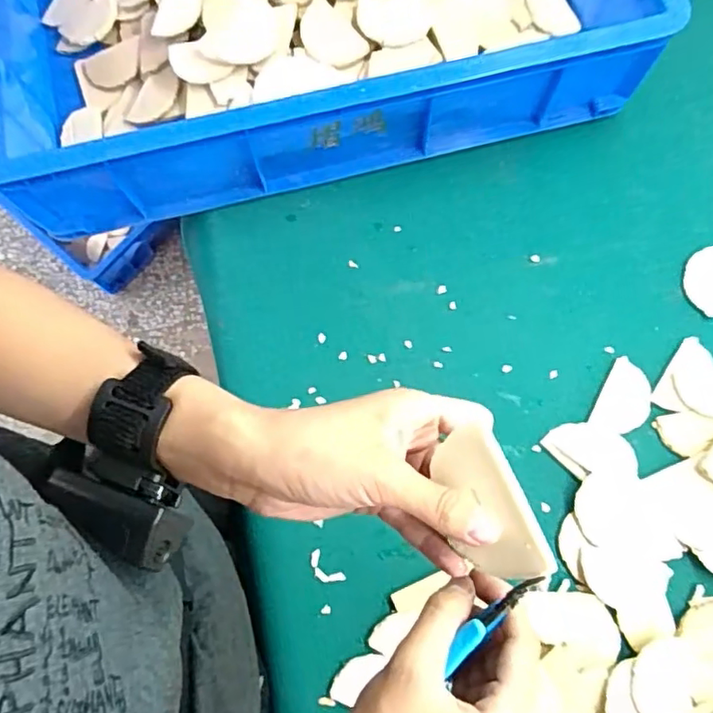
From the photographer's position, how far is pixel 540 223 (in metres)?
0.58

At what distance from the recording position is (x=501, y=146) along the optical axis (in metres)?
0.59

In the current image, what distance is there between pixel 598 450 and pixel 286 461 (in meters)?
0.35

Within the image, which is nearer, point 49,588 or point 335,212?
point 49,588

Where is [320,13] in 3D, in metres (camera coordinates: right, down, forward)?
(-0.033, -0.318, 0.554)

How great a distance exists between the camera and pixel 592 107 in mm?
591

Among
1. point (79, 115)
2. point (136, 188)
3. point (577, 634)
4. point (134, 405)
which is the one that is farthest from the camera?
point (79, 115)

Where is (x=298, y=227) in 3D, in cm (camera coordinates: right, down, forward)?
(-5.8, -12.6, 58.2)

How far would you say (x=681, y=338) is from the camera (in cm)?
53.2

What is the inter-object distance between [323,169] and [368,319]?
160 mm

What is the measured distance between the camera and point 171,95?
0.59 metres

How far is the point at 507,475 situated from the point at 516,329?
31.6cm

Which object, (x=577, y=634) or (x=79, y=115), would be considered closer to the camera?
(x=577, y=634)

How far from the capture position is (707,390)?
513mm

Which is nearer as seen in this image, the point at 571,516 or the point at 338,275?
the point at 571,516

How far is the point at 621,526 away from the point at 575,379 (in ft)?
0.44

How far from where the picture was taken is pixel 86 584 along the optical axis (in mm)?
236

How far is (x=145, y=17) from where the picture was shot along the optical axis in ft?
2.04

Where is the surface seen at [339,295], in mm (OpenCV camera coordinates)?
(-16, -58, 564)

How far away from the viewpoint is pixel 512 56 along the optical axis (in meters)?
0.48

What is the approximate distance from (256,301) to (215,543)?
0.24m

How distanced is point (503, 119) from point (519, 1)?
0.14 meters

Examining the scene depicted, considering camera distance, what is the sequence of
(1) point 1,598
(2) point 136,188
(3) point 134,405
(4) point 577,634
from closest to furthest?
1. (1) point 1,598
2. (3) point 134,405
3. (4) point 577,634
4. (2) point 136,188
